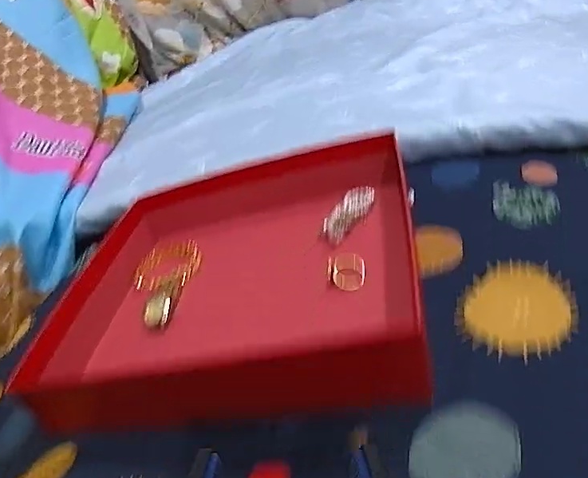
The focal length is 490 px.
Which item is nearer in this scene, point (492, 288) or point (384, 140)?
point (492, 288)

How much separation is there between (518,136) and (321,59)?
473mm

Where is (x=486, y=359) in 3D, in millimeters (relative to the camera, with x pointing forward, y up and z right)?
(229, -57, 97)

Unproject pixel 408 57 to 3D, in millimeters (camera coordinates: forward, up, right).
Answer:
(654, 260, 158)

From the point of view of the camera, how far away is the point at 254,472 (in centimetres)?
21.1

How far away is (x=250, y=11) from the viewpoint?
115.1 centimetres

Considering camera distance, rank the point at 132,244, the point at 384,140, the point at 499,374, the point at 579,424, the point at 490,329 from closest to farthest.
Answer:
the point at 579,424 < the point at 499,374 < the point at 490,329 < the point at 384,140 < the point at 132,244

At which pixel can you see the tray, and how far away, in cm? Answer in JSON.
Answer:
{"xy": [219, 396], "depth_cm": 22.7}

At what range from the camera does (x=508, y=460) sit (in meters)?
0.179

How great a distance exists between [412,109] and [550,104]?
13.5 centimetres

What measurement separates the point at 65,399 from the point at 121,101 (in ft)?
2.289

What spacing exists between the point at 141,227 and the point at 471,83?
1.232ft

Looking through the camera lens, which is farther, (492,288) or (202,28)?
(202,28)

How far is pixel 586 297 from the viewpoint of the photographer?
24.3 cm

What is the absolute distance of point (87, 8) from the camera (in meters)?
0.924

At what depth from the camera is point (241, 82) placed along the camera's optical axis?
0.802 meters

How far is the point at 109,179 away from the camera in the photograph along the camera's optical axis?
572mm

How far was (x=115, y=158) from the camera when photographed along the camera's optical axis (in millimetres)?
632
